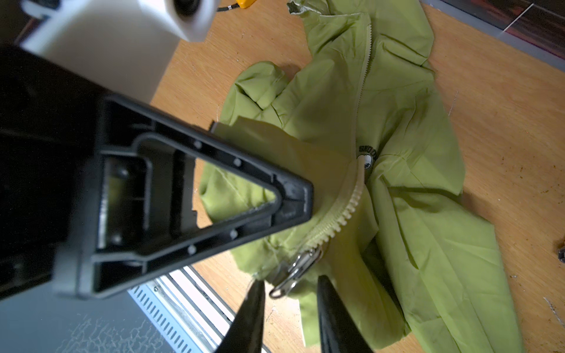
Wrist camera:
Judging by depth from the camera, is the thin lime-green fabric jacket at [352, 125] closer or farther than the metal zipper slider at [309, 258]?
=> farther
Would moving right or moving left take the gripper away from the thin lime-green fabric jacket at [352, 125]?
=> left
gripper right or left of the metal zipper slider at [309, 258]?
=> left
quick one: in the image, would the thin lime-green fabric jacket at [352, 125] go down or up to get to the metal zipper slider at [309, 258]?
=> down
